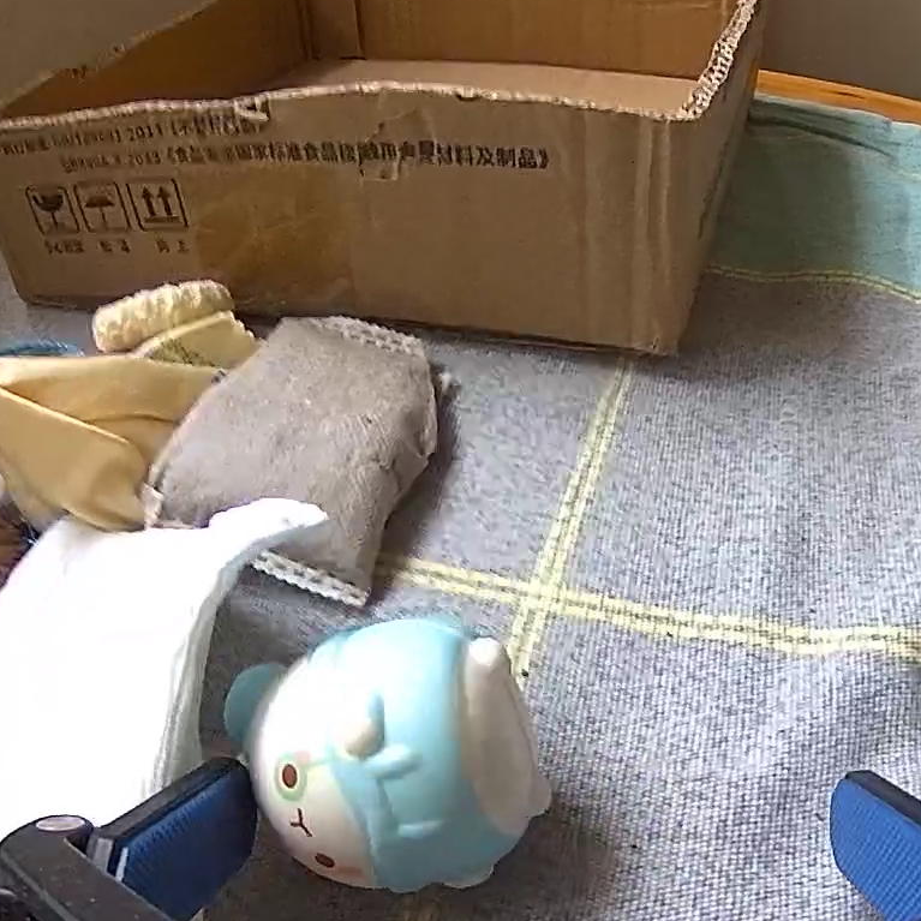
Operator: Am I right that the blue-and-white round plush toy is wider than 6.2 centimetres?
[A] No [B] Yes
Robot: A
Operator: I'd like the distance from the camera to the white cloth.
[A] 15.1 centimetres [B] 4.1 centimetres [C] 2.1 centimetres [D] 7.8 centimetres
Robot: A
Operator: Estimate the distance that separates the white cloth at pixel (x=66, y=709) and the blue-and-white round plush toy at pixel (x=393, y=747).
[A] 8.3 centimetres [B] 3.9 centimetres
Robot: A
